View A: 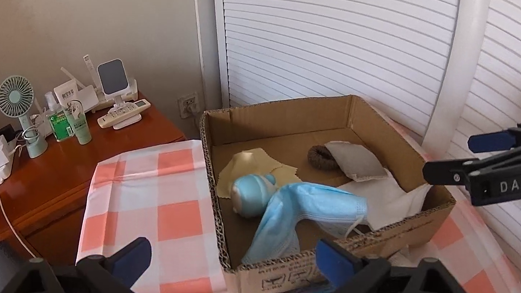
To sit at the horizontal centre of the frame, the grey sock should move left.
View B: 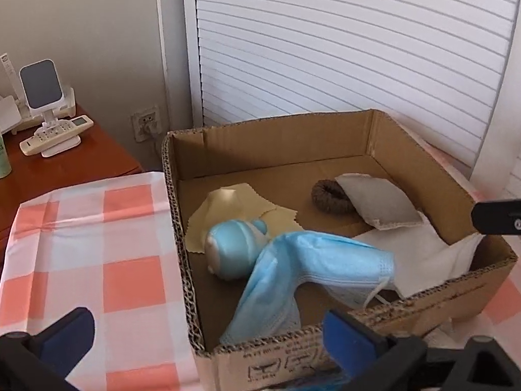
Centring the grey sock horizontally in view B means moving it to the left.
